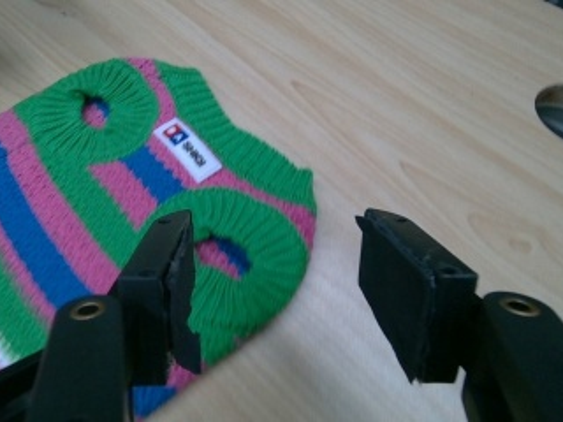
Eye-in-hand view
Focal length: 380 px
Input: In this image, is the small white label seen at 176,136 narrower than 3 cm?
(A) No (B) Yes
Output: (B) Yes
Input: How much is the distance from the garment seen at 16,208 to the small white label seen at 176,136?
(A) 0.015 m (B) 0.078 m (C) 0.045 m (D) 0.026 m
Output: (B) 0.078 m
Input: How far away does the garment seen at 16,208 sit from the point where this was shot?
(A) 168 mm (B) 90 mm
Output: (A) 168 mm
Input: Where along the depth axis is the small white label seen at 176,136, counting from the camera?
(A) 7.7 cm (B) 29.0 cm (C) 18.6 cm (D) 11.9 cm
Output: (C) 18.6 cm
